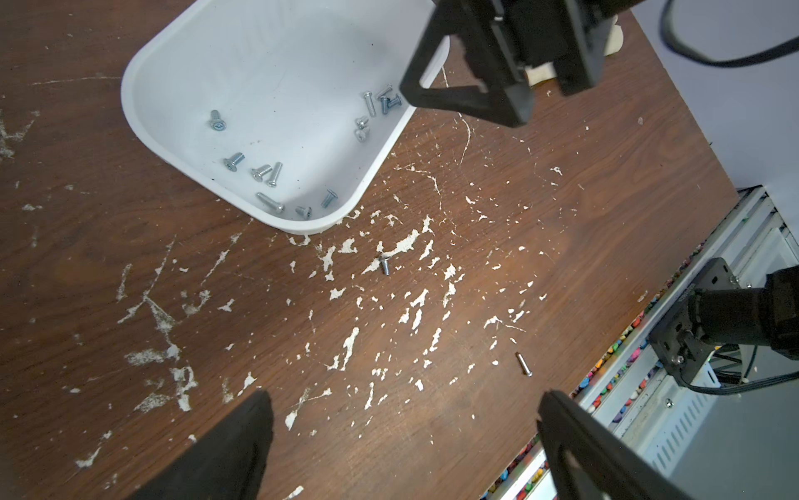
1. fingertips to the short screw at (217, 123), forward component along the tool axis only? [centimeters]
19.5 centimeters
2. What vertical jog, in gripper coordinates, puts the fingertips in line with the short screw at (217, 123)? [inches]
2.7 inches up
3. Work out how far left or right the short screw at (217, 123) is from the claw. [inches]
6.2 inches to the left
